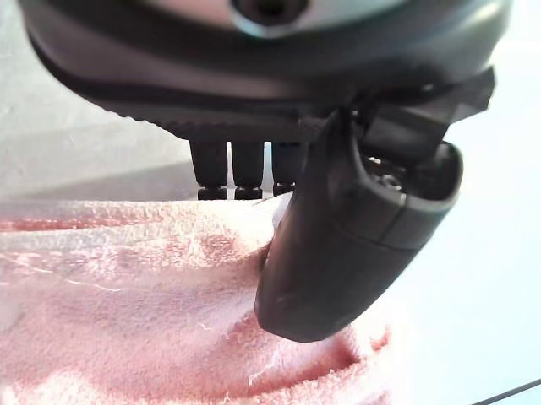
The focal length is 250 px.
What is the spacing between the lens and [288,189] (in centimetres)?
11.9

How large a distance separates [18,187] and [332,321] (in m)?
0.189

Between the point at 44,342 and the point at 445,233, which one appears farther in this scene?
the point at 445,233

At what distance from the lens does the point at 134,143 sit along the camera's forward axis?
17.4cm

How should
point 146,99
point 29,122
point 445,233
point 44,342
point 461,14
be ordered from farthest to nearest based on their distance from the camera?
point 445,233
point 29,122
point 44,342
point 146,99
point 461,14

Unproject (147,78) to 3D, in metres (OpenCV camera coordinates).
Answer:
(-0.025, -0.027, 0.051)

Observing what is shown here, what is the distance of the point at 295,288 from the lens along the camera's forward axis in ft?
0.249

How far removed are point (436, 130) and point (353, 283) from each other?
0.040 m

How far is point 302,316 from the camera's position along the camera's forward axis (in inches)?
3.24

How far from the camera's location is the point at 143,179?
0.174m

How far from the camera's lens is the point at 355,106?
0.167ft

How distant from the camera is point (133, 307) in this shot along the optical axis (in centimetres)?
10.4

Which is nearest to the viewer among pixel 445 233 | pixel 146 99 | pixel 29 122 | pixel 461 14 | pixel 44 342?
pixel 461 14

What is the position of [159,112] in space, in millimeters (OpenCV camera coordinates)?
(-29, -26, 67)

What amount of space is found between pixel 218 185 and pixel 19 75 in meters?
0.152

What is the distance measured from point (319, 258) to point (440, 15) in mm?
52

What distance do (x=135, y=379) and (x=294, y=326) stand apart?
0.228 ft

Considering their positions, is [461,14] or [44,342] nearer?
[461,14]

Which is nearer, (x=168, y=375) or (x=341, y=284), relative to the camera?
(x=341, y=284)

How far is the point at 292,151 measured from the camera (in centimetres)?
11.6

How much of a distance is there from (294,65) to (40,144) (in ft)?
0.603

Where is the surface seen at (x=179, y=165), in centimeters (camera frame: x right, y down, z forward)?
(-6.5, -3.3, 18.1)

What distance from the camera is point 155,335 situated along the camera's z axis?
0.104 metres
